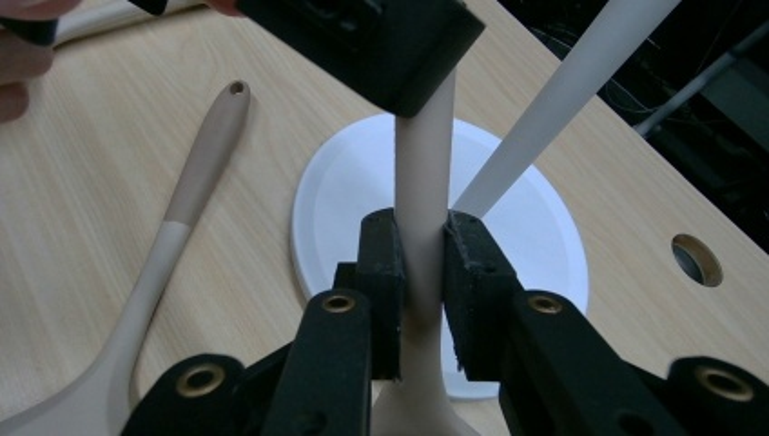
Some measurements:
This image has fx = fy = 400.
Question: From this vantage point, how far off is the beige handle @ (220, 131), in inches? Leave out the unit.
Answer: 9.7

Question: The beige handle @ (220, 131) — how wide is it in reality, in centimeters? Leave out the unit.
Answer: 2.2

